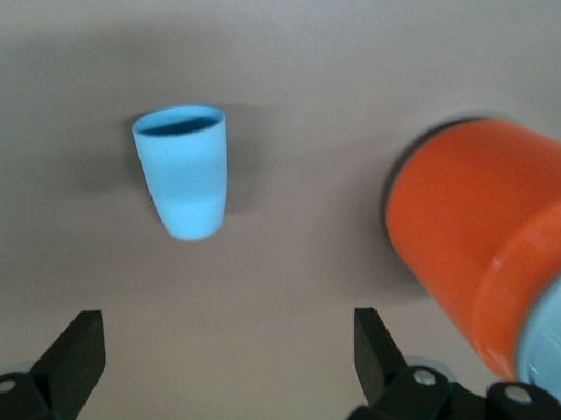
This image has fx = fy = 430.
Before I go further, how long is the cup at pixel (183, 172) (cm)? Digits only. 11.8
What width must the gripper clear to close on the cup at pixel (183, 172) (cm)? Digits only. 7.0
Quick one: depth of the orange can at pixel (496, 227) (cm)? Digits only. 29.5
